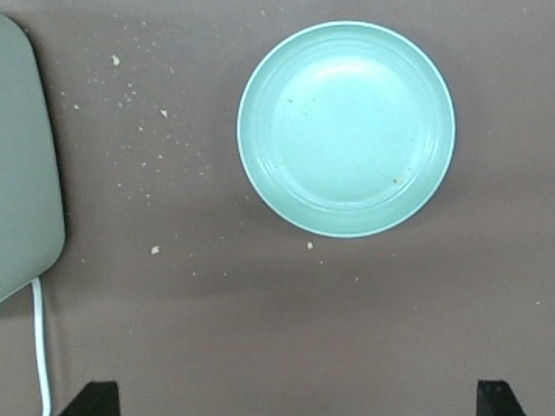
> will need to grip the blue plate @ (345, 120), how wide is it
~19.8 cm
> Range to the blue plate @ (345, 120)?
~56.7 cm
